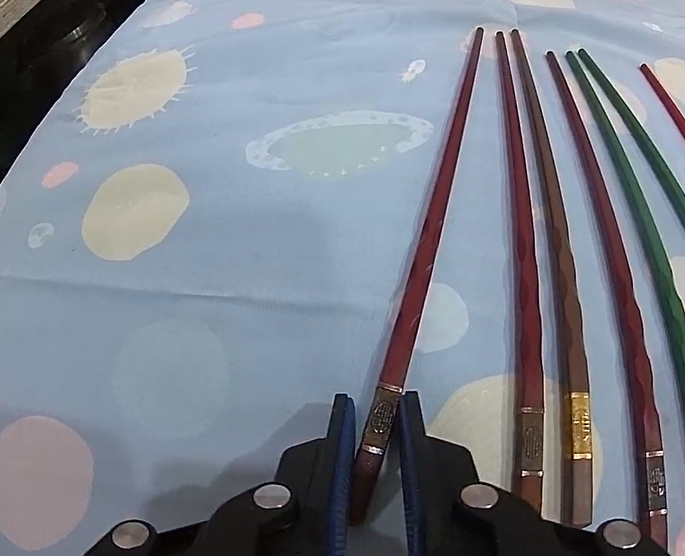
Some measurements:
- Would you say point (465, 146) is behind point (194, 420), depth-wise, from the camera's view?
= yep
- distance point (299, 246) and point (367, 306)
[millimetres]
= 32
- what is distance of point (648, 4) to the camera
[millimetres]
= 256
